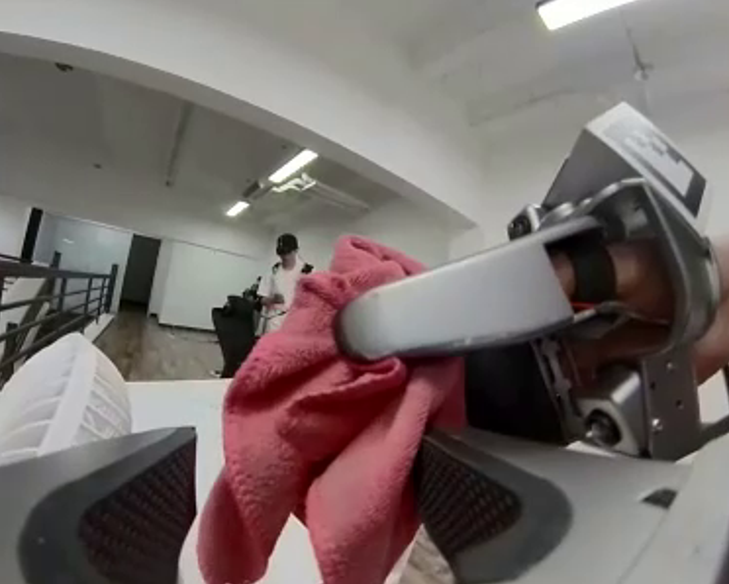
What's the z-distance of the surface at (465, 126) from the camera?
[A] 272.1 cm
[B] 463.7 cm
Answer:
A
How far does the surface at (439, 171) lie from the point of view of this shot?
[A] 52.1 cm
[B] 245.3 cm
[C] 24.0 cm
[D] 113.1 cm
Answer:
B
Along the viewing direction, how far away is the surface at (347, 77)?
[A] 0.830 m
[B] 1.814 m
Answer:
B
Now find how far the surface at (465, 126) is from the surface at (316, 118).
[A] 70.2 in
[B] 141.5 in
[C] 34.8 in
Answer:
A
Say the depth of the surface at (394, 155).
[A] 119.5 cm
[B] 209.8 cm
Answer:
B
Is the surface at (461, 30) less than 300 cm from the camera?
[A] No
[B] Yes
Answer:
B
